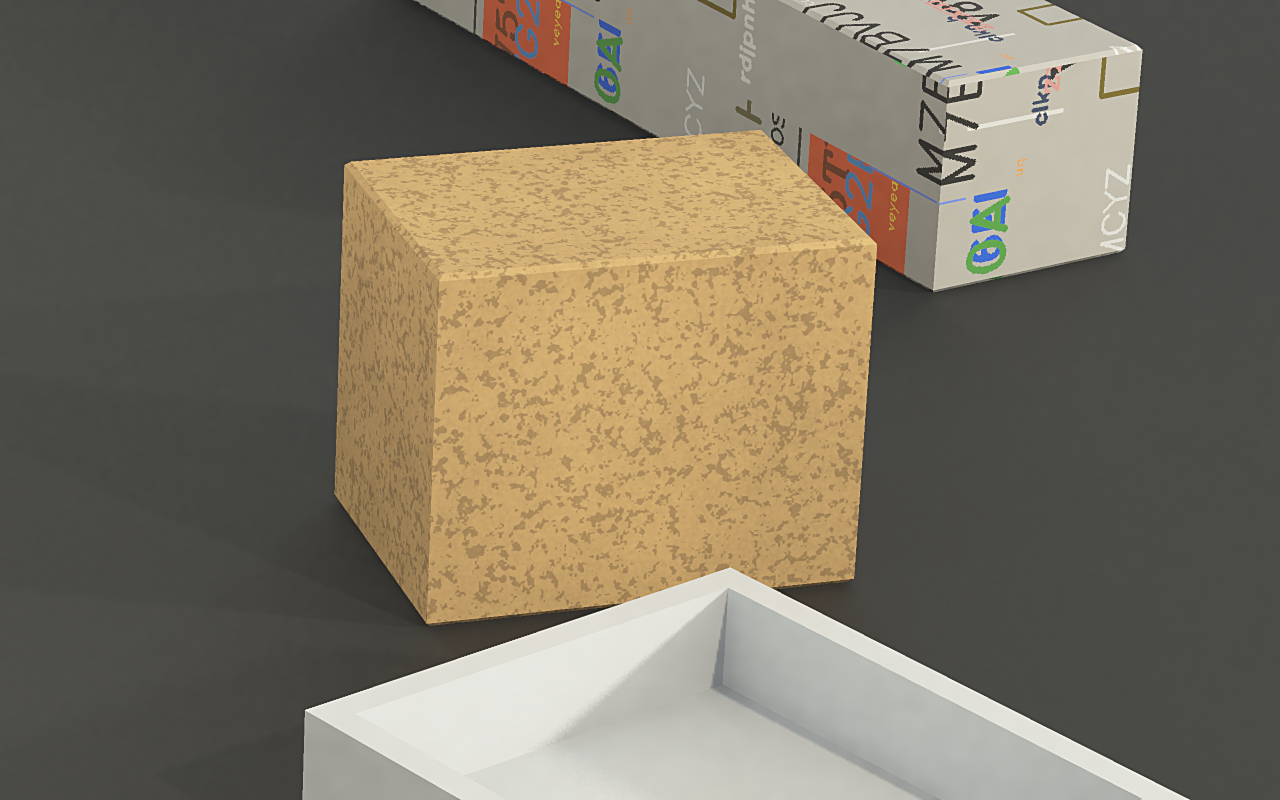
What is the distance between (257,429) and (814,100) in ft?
0.445

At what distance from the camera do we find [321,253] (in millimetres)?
960

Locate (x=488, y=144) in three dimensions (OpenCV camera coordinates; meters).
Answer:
(-0.027, -0.046, 1.013)

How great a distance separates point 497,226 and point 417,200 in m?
0.015

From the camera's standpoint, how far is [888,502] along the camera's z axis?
2.875ft

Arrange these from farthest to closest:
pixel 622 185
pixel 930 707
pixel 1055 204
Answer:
pixel 1055 204, pixel 622 185, pixel 930 707

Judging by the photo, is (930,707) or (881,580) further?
(881,580)

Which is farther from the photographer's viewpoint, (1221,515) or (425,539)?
(1221,515)

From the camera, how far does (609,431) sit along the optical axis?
82.4 cm

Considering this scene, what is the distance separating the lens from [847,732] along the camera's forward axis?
0.789 metres

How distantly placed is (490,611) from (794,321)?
0.061 metres

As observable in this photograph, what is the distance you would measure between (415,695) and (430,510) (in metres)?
0.059

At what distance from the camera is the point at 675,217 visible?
32.70 inches

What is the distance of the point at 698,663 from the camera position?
31.59 inches

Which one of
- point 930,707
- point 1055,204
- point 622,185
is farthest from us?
point 1055,204

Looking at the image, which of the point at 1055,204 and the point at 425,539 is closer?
the point at 425,539

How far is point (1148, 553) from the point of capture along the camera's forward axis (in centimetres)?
86.3

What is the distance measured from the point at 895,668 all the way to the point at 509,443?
0.074 metres

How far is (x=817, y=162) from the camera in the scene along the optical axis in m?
0.978

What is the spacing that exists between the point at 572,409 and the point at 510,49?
0.800 feet

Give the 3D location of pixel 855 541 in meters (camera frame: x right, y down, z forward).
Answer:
(0.032, 0.021, 0.845)

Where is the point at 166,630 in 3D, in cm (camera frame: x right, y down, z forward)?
(-6.9, 3.3, 82.2)

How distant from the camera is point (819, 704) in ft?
2.599
